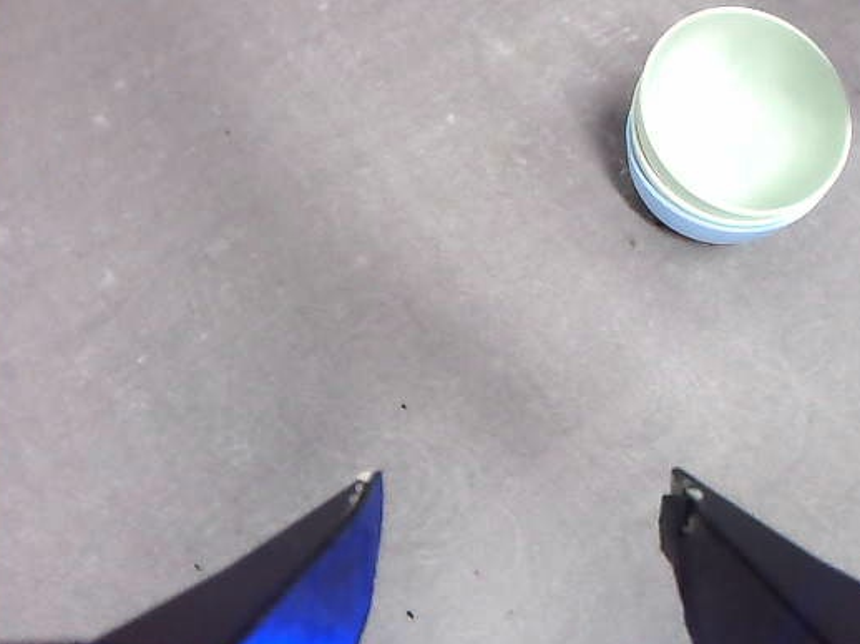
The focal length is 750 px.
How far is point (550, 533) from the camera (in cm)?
44.9
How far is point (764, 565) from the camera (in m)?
0.10
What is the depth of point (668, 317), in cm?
50.4
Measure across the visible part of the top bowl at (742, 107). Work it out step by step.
Physical size: about 14.1 cm
Edge pixels: (639, 81), (851, 143)
Apparent size = sqrt((851 - 639)^2 + (143 - 81)^2) = 221 px
